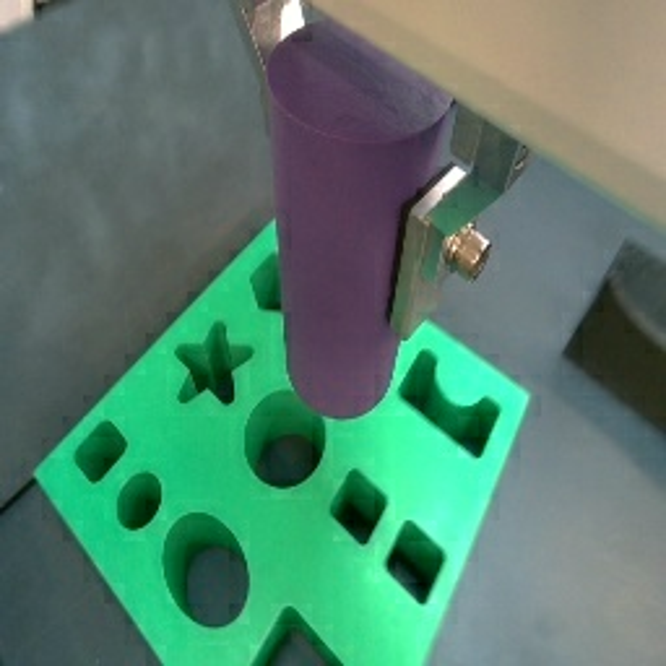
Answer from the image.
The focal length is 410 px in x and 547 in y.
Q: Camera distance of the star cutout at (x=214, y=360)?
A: That's 0.318 m.
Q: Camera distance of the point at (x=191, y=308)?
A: That's 0.313 m.
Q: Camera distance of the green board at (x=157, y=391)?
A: That's 0.279 m.
